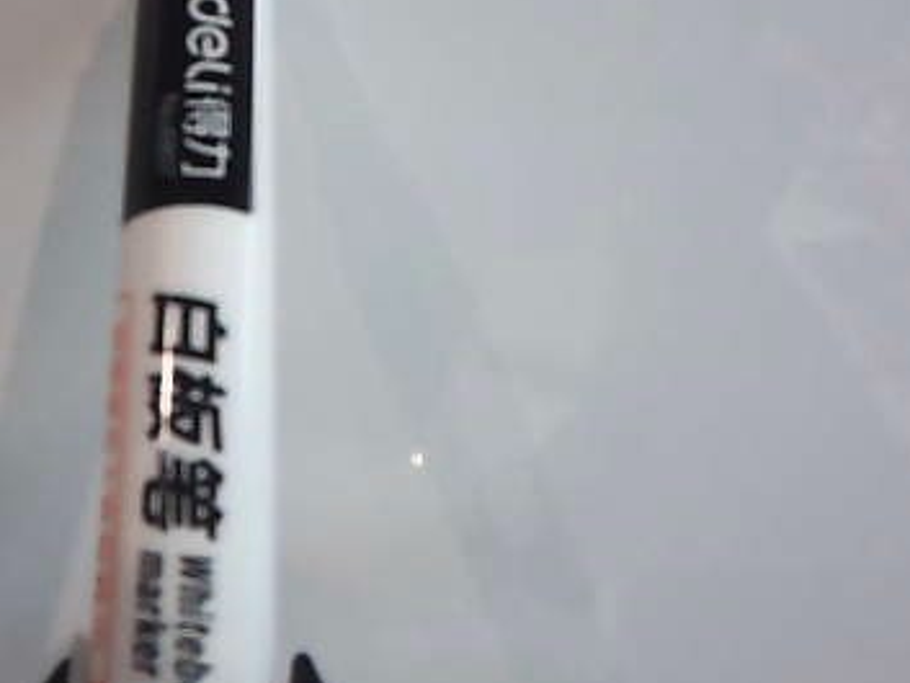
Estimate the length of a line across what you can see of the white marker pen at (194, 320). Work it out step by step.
Actual size ~ 1.4 cm
Endpoints: (117, 317), (271, 324)
Apparent size = sqrt((271 - 117)**2 + (324 - 317)**2) = 154 px
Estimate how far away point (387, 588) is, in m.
0.170
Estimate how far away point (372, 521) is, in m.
0.168
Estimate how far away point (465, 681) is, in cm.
17.1
